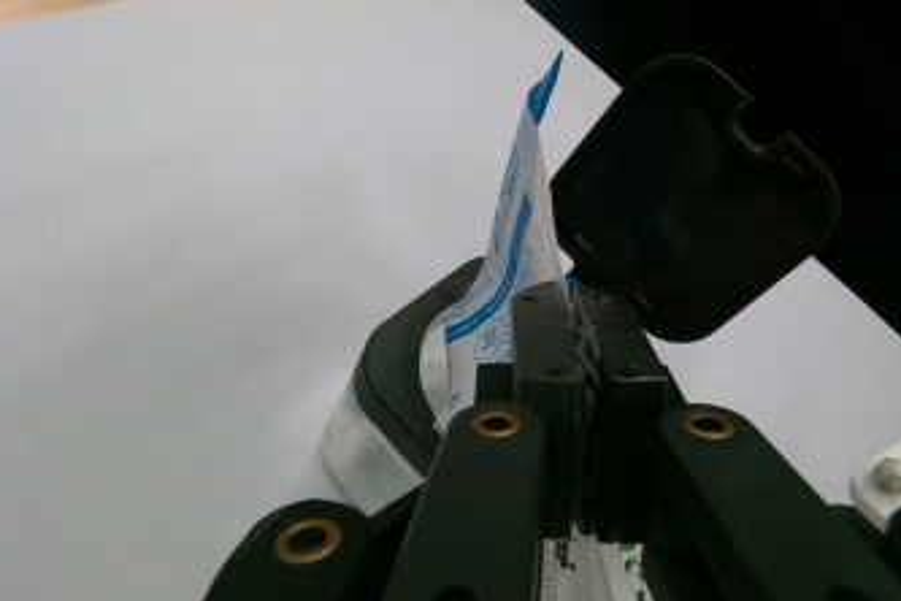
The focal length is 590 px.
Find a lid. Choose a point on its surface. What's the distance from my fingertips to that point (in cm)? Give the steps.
Where the fingertips would meet: pixel (558, 335), depth ≈ 11.2 cm
Lid: pixel (694, 209), depth ≈ 18.1 cm
Forward = object depth − fingertip depth = 18.1 − 11.2 = 6.9 cm
Right of the fingertips ≈ 4.8 cm
Down from the fingertips ≈ -3.8 cm
Total distance = √(forward² + right² + down²) = √(6.9² + 4.8² + (-3.8)²) = 9.2 cm
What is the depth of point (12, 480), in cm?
18.3
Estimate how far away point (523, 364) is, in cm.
8.7
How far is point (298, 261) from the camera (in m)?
0.264
